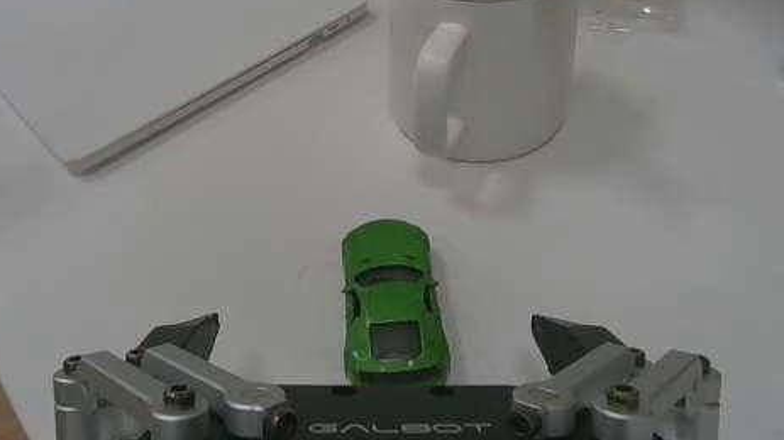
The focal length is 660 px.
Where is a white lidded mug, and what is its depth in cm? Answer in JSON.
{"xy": [486, 29], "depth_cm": 27.5}
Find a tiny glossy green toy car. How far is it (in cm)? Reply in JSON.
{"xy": [390, 298], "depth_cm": 24.8}
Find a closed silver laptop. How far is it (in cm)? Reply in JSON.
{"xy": [134, 14], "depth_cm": 43.2}
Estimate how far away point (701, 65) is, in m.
0.370
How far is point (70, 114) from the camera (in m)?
0.365
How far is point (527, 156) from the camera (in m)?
0.329
